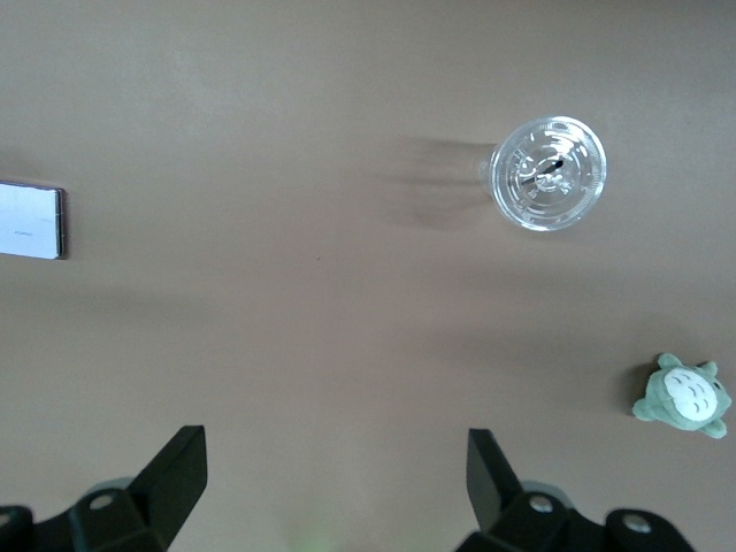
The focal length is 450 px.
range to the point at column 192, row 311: 56.6 centimeters
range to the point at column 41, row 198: 51.3 centimeters
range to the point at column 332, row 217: 53.5 centimeters
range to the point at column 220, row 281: 55.6 centimeters
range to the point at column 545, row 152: 38.1 centimeters
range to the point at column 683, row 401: 52.3 centimeters
